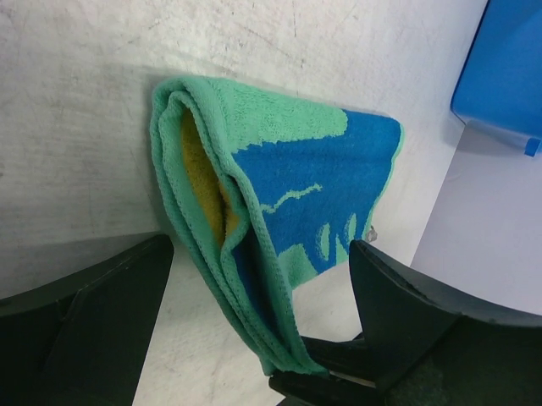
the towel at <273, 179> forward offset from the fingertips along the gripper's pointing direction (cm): 4
